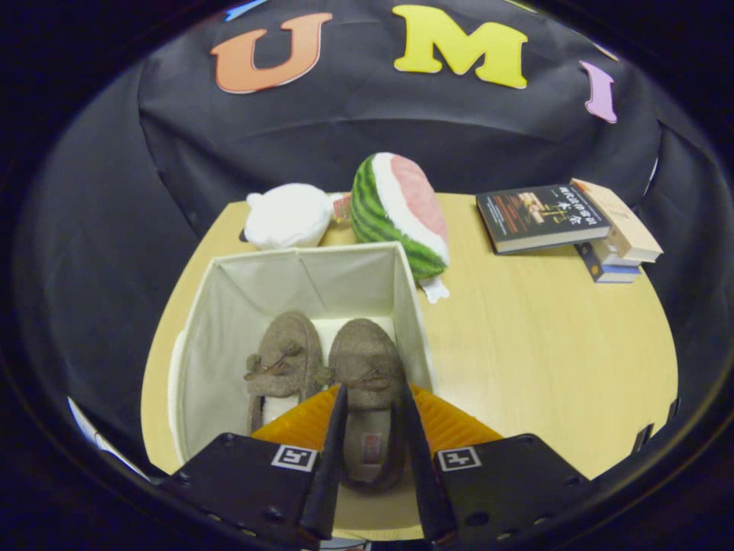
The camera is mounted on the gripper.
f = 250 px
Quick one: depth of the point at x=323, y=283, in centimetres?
Around 26.9 cm.
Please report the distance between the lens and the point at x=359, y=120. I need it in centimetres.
I'd say 51.1 cm.
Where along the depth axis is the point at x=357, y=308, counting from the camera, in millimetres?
Somewhere near 312 mm.
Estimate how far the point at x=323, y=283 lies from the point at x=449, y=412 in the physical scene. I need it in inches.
Somewhere around 8.0 in.
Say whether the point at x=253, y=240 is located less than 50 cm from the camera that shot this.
yes
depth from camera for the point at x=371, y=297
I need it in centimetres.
Its depth is about 29.3 cm.
